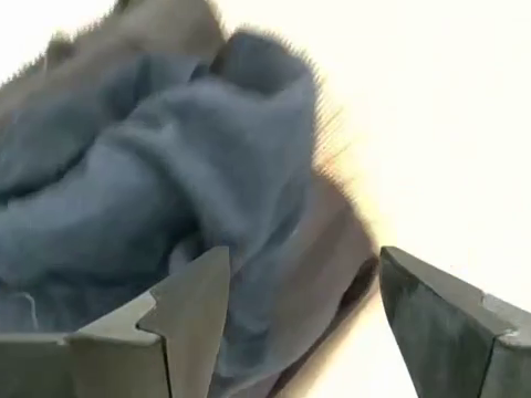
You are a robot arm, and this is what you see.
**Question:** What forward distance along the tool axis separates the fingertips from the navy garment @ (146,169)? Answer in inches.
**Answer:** Approximately 1.8 in.

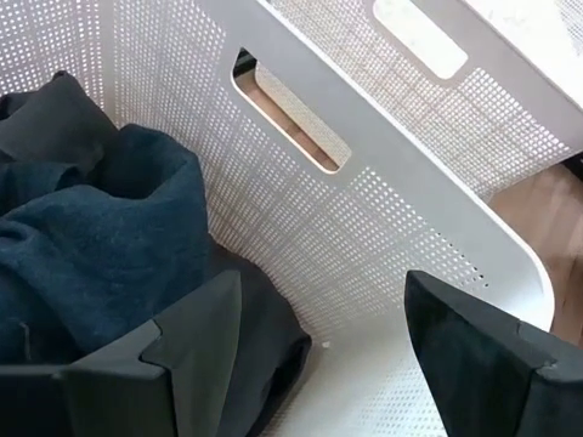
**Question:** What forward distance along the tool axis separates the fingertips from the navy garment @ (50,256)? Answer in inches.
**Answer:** Approximately 2.0 in.

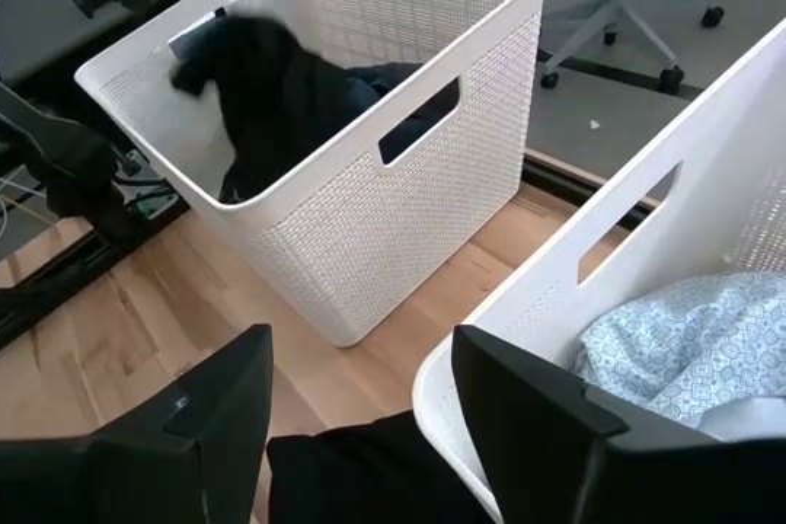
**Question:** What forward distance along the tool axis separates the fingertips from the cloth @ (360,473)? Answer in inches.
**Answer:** Approximately 6.6 in.

